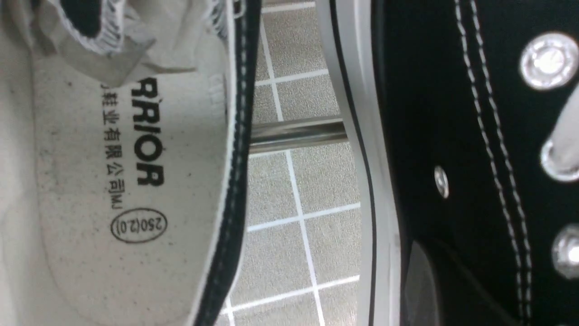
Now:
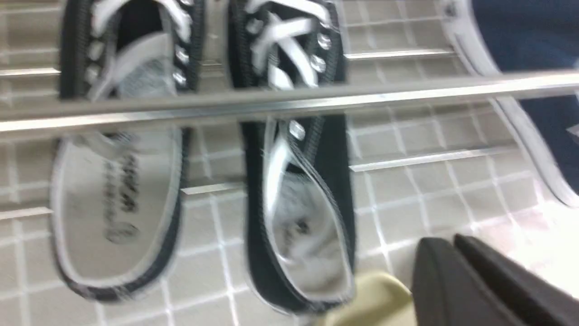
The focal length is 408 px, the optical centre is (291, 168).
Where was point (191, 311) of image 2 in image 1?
[254, 309]
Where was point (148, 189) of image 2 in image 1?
[183, 143]
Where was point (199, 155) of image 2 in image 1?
[265, 80]
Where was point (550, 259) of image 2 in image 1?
out of view
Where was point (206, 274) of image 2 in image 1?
[275, 257]
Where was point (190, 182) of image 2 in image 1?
[251, 121]
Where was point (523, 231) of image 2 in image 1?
out of view
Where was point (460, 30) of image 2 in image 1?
out of view
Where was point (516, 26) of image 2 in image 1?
out of view
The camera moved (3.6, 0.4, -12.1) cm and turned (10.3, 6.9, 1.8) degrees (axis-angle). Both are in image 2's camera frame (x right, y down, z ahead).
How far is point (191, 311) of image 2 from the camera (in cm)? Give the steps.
In image 1: (254, 309)
Lens distortion: small
Without the rotation = (254, 309) rotated by (-10.3, -6.9, -1.8) degrees = (204, 403)
Disparity in y = 403 - 311 = 92 px
Pixels from centre = 403 - 168 = 235 px
Depth = (focal length * move down - pixels from centre * move ahead) / disparity = (408 * 0.4 - 235 * (-12.1)) / 92 = (163.2 - (-2843.5)) / 92 = 3006.7 / 92 = 32.7 cm
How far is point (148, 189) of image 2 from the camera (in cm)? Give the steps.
In image 1: (183, 143)
Lens distortion: small
Without the rotation = (183, 143) rotated by (-10.3, -6.9, -1.8) degrees = (128, 222)
Disparity in y = 222 - 189 = 33 px
Pixels from centre = 222 - 168 = 54 px
Depth = (focal length * move down - pixels from centre * move ahead) / disparity = (408 * 0.4 - 54 * (-12.1)) / 33 = (163.2 - (-653.4)) / 33 = 816.6 / 33 = 24.7 cm
